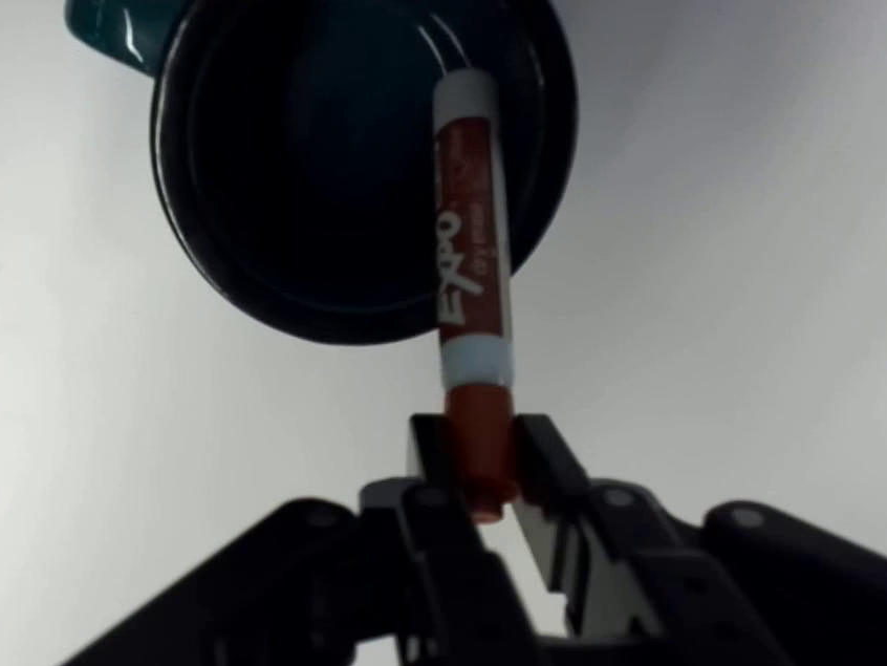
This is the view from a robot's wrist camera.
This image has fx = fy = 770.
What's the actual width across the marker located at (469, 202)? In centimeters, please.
1.6 centimeters

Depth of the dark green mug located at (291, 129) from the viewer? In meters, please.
Estimated at 0.239 meters.

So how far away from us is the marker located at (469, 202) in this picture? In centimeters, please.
Maybe 18.7 centimeters.

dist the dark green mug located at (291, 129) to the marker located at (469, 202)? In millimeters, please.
Somewhere around 78 millimeters.

